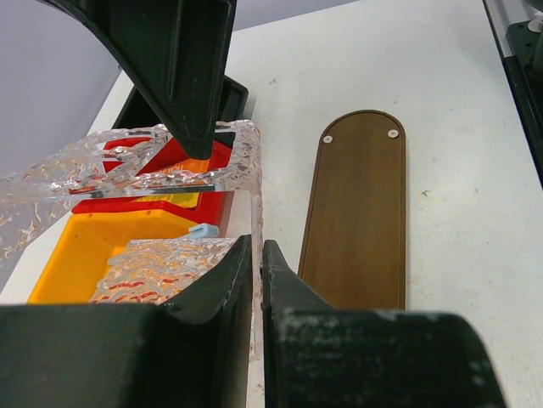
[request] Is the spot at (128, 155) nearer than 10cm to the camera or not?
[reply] Nope.
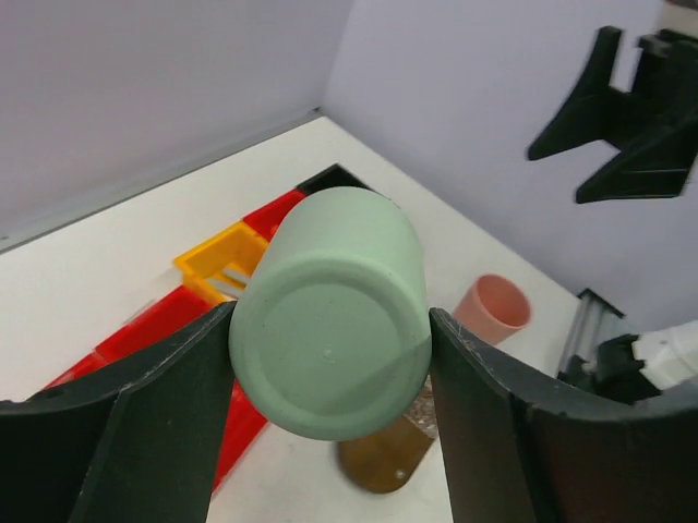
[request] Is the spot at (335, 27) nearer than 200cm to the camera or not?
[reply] Yep.
